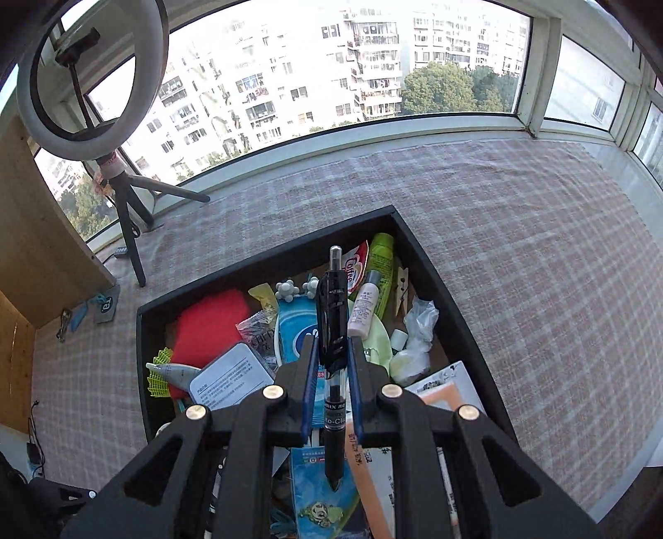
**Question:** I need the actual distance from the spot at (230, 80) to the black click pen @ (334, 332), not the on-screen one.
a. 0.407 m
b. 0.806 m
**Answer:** a. 0.407 m

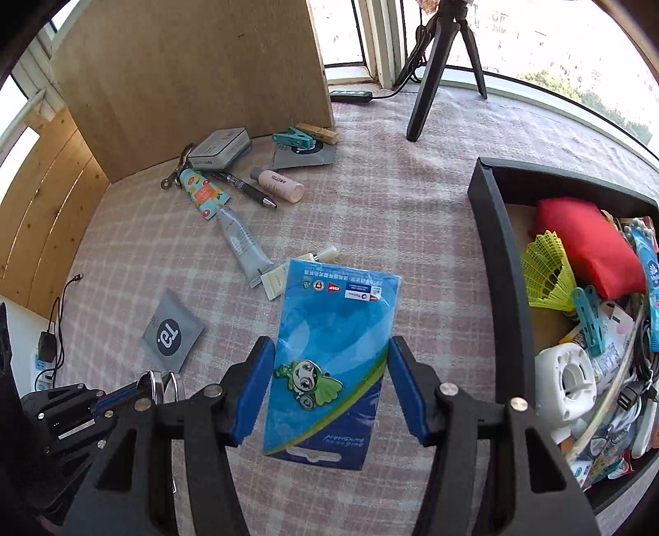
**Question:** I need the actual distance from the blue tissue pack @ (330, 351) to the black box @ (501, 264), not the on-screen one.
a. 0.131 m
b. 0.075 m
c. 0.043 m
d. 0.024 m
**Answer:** a. 0.131 m

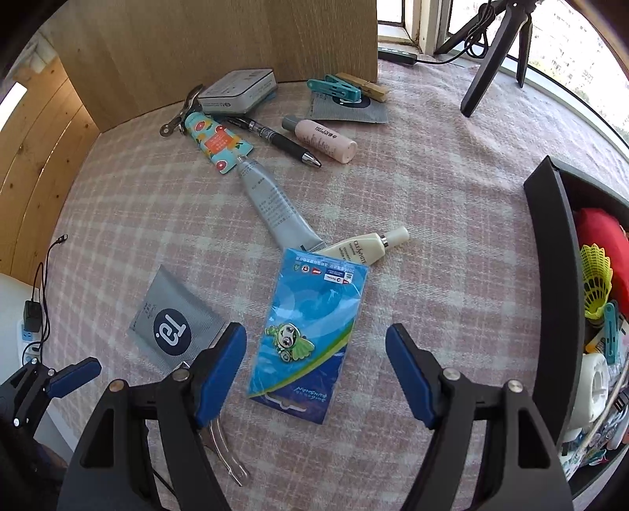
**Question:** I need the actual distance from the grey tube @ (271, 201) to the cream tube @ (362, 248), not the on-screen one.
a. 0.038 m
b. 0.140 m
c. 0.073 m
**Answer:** c. 0.073 m

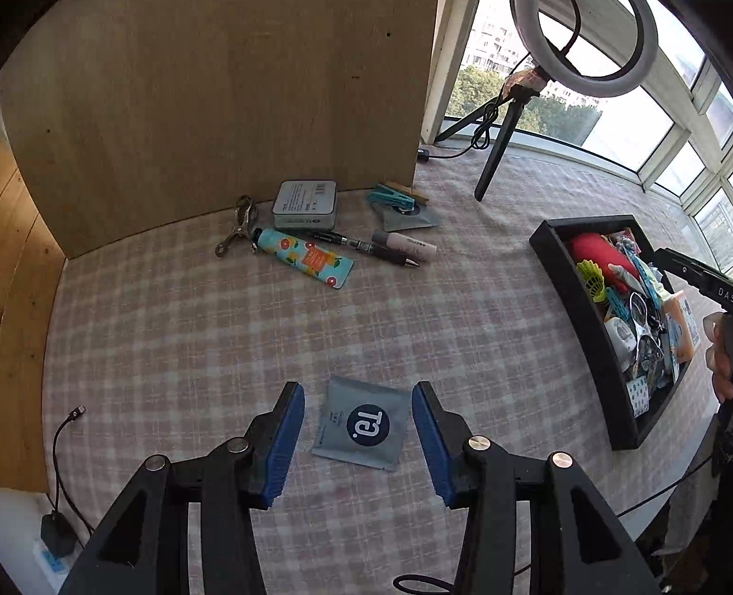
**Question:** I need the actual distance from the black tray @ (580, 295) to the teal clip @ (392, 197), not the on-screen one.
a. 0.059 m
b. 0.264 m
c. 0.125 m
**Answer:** b. 0.264 m

